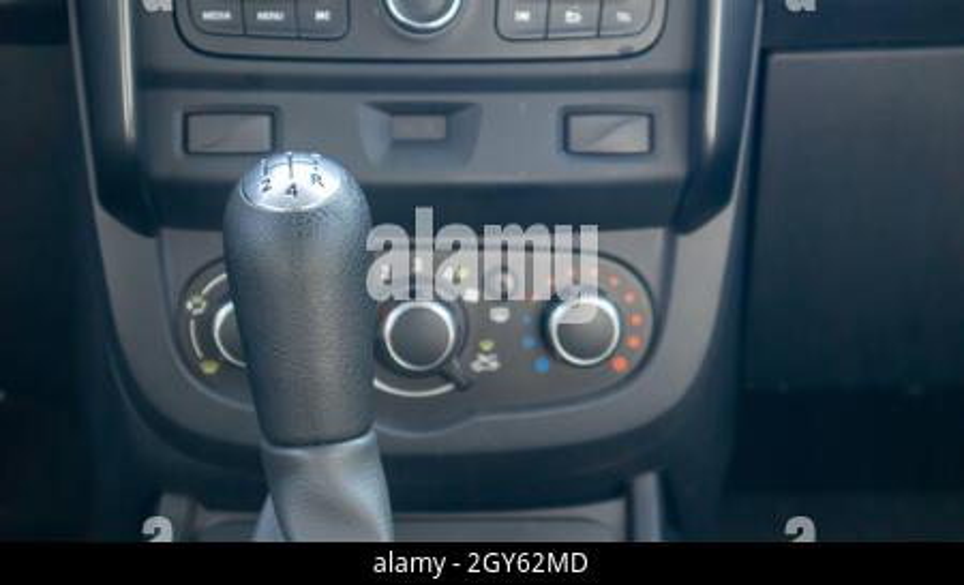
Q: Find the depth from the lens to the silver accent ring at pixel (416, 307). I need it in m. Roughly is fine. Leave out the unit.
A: 1.2
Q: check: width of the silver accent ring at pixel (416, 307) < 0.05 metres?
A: Yes
